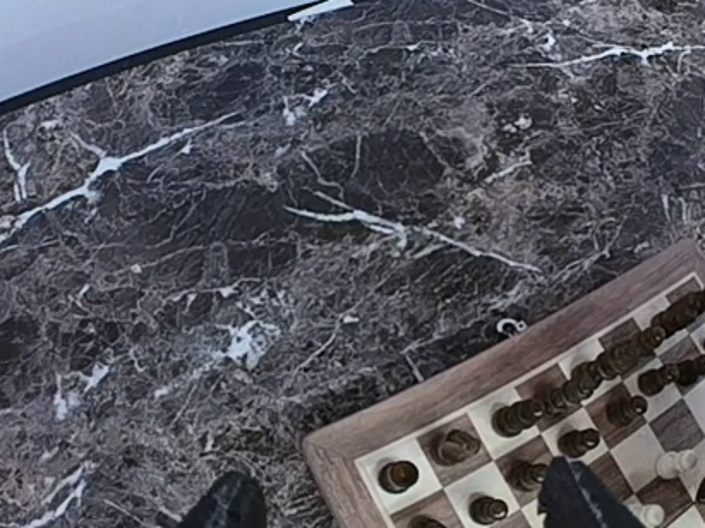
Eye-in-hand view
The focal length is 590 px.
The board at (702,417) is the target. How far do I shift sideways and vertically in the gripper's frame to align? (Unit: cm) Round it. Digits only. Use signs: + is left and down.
(-18, 16)
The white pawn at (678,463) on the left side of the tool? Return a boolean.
False
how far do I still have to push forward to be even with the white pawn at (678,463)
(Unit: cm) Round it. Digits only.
13
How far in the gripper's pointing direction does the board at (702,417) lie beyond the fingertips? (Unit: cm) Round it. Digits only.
16
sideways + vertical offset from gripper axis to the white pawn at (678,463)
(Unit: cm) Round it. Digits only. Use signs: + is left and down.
(-16, 17)
